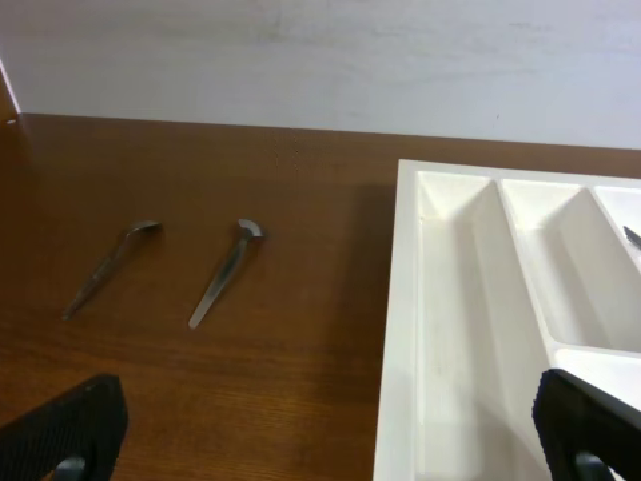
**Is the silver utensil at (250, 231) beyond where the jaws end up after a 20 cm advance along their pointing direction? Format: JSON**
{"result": true}

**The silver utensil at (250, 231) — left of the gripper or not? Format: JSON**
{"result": true}

